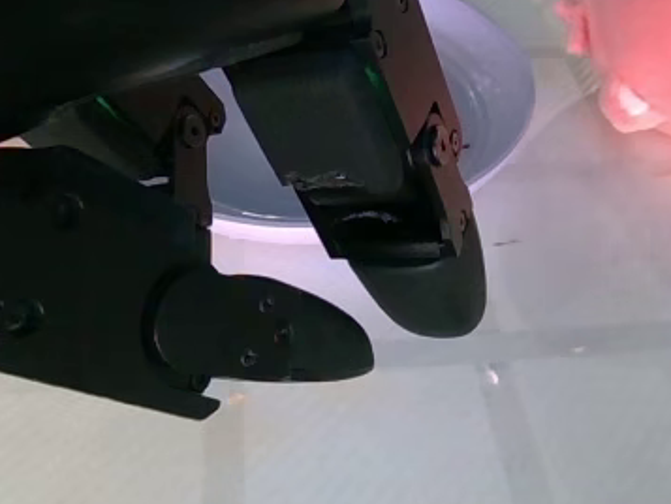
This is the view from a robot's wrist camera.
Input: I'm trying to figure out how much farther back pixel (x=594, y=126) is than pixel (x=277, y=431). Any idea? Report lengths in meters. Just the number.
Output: 0.110
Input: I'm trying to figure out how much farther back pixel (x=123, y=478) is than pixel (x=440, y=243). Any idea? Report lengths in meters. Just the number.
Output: 0.072
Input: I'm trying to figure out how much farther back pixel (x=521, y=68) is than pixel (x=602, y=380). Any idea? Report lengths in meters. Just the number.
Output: 0.075
